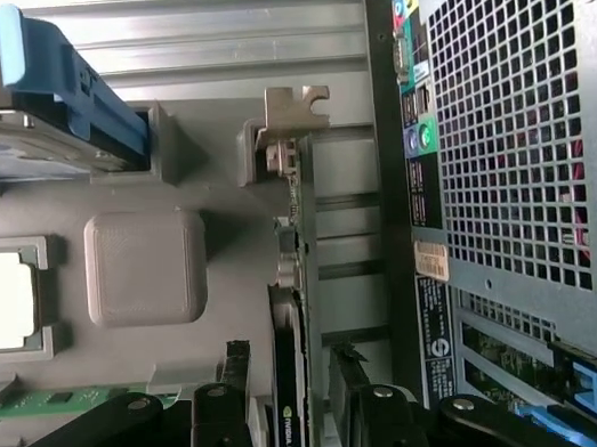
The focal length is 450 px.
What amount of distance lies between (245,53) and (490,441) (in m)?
0.227

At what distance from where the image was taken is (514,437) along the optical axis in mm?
88

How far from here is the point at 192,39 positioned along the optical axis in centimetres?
25.0

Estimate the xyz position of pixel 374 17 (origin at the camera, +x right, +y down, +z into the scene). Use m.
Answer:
(0.041, -0.112, 0.245)

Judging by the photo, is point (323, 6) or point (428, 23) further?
point (323, 6)

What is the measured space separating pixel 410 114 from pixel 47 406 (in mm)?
239

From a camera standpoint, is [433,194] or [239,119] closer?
[433,194]

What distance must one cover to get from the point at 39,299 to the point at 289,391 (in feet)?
0.461

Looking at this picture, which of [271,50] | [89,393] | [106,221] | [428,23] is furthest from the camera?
[271,50]

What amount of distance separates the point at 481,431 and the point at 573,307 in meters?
0.066

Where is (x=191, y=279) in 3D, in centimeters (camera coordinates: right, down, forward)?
(-2.7, 1.4, 11.2)

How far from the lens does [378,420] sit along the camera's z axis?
94mm

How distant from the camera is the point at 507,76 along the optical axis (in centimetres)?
16.1

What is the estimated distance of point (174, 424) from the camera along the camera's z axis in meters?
0.096

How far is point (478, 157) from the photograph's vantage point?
0.586 feet

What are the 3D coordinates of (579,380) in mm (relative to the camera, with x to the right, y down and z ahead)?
(81, 45, 134)

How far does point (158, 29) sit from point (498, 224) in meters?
0.204

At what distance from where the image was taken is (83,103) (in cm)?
11.8

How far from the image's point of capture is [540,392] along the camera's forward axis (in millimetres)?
165

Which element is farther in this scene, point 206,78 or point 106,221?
point 206,78

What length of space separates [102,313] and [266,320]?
154 millimetres

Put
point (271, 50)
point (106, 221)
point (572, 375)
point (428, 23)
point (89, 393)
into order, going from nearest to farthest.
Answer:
point (106, 221), point (572, 375), point (428, 23), point (89, 393), point (271, 50)

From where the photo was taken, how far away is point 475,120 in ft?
0.587
